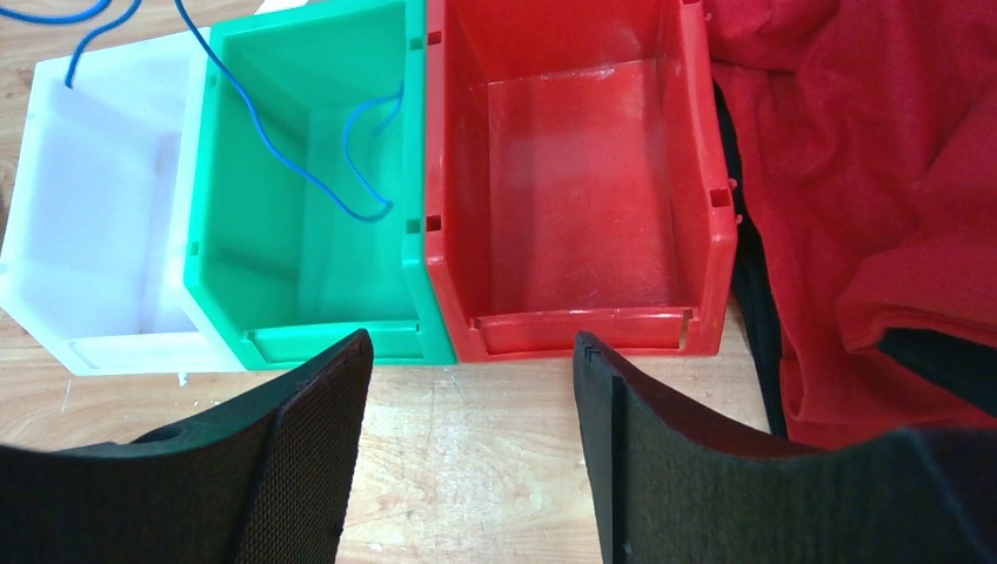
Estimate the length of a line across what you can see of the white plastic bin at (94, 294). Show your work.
Real span: about 18.5 cm
Opposite edges: (87, 53), (125, 373)
Span in pixels = sqrt((125 - 87)^2 + (373 - 53)^2) = 322 px
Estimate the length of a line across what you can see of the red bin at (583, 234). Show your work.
Real span: about 12.1 cm
Opposite edges: (427, 180), (729, 180)
Span in pixels = 729 - 427 = 302 px
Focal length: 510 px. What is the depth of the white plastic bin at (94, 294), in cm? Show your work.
Depth = focal length * real span / span in pixels = 510 * 18.5 / 322 = 29.3 cm
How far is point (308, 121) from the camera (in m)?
0.328
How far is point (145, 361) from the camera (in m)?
0.286
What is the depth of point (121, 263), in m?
0.326
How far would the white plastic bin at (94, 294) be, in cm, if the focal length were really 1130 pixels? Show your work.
Depth = focal length * real span / span in pixels = 1130 * 18.5 / 322 = 64.9 cm
